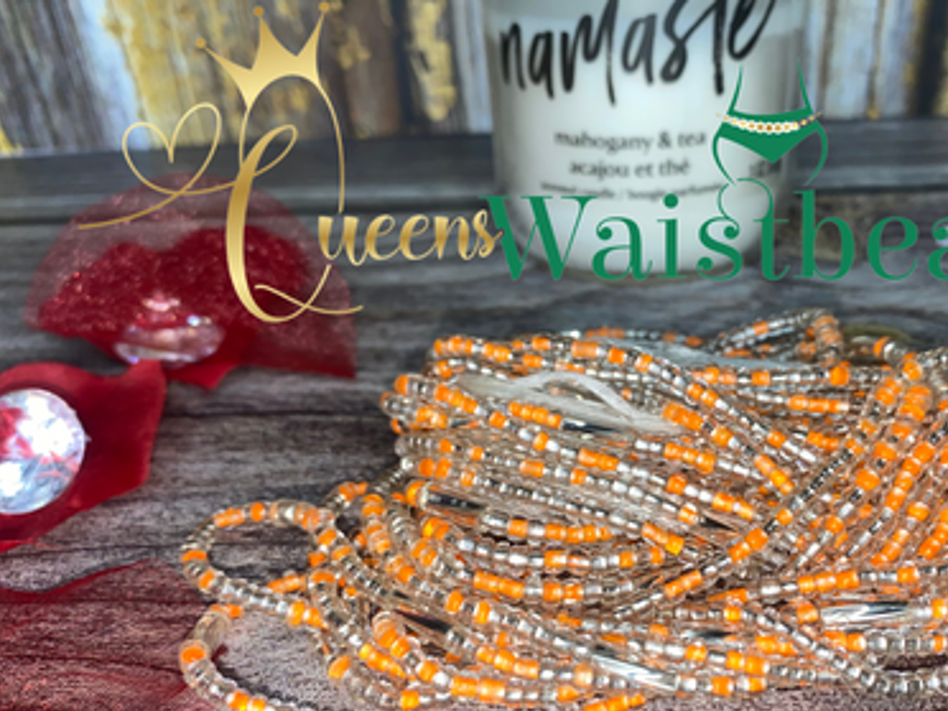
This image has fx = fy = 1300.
Prompt: What's the overall length of the red rose petal located at (197, 281)? Answer in inches. Roughly is fine. Tell me briefly.
Response: Somewhere around 3 inches.

Prompt: Measure how far the clear crystal gem located at (21, 452) and the beaded necklace pile located at (663, 533) are from each other. Answer in inches. Roughly is fine. Tell me briefly.
Response: approx 5 inches

